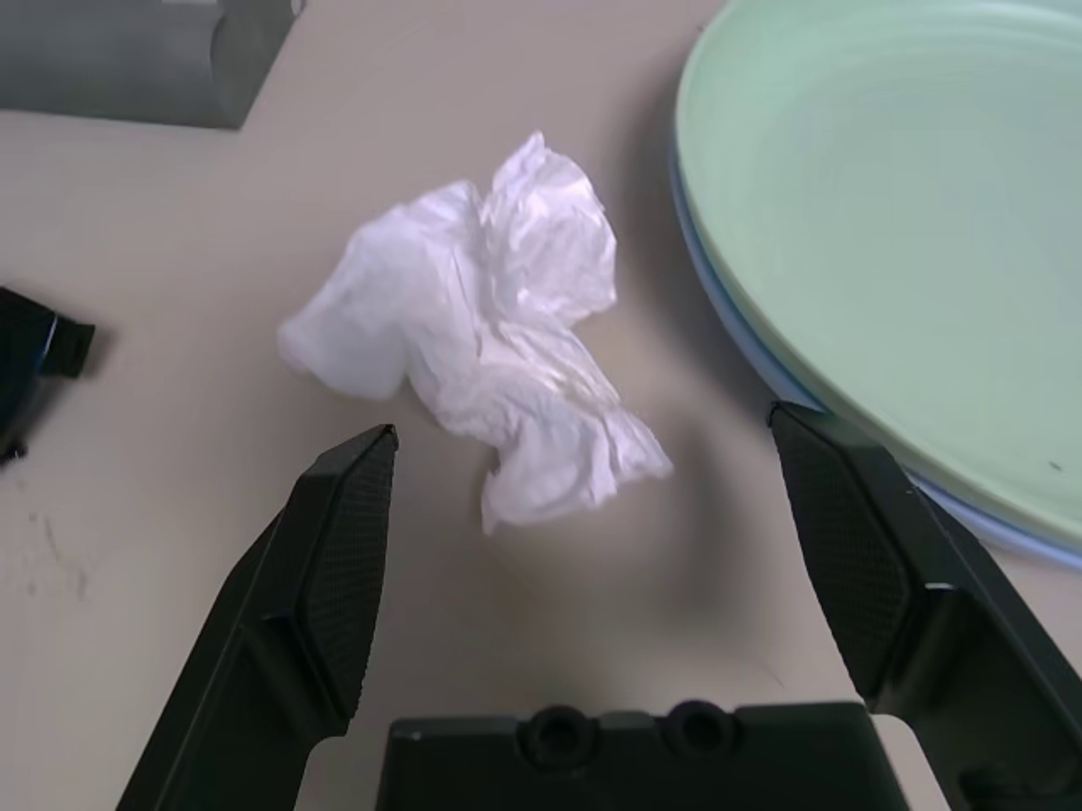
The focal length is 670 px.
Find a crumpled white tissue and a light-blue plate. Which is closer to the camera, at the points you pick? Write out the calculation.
Crumpled white tissue: pixel (482, 332), depth ≈ 14.8 cm
Light-blue plate: pixel (996, 526), depth ≈ 12.8 cm
Comparison: 12.8 < 14.8
Closer to the camera: light-blue plate
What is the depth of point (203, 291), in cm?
17.2
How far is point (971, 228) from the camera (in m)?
0.177
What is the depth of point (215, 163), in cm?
19.4
